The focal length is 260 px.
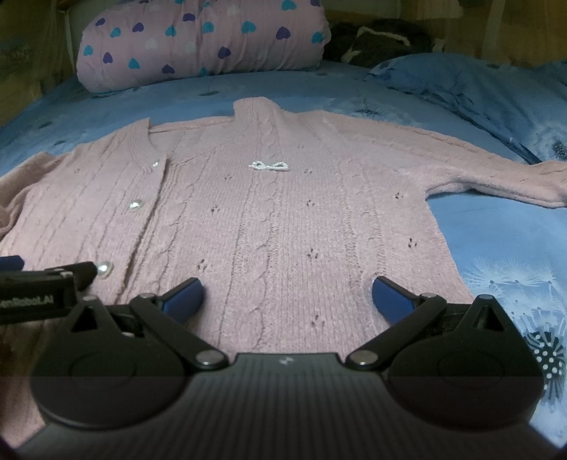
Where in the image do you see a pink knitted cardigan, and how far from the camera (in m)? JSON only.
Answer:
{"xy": [283, 219], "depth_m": 0.177}

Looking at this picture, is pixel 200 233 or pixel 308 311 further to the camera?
pixel 200 233

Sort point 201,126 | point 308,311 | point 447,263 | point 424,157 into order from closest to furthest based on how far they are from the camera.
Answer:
1. point 308,311
2. point 447,263
3. point 424,157
4. point 201,126

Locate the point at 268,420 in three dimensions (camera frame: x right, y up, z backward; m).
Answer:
(-0.004, -0.037, -0.038)

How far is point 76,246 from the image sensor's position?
0.161 meters

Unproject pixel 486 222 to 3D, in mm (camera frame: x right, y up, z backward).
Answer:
(172, -2, -182)

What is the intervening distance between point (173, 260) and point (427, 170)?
22.4cm

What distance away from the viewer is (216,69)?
0.699 metres

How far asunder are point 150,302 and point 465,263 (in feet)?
0.598

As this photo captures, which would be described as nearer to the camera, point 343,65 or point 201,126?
point 201,126

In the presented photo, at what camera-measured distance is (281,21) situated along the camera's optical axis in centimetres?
60.1

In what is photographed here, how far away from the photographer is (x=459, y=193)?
217mm

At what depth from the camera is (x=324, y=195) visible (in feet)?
0.664

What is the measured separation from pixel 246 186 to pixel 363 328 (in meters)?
0.148

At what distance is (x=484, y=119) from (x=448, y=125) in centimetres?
9.6

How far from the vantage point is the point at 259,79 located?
2.144 ft

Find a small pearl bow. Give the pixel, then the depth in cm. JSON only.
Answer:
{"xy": [275, 167], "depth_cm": 24.1}

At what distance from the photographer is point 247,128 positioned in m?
0.307

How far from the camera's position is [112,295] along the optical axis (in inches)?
4.90

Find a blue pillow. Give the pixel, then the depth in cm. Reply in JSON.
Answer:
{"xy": [478, 84], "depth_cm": 41.8}
